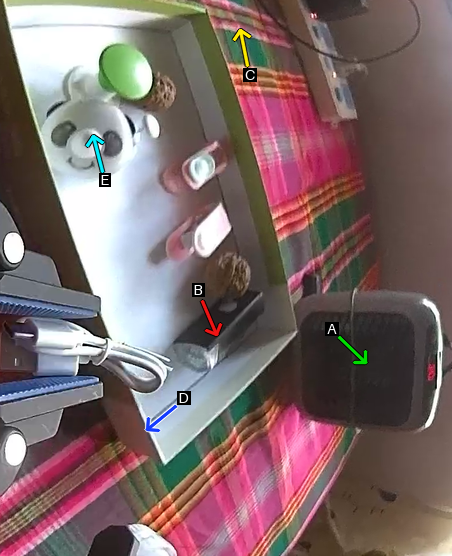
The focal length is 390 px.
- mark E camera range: 163 mm
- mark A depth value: 294 mm
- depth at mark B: 226 mm
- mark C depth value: 312 mm
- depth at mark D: 170 mm
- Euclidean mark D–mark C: 339 mm
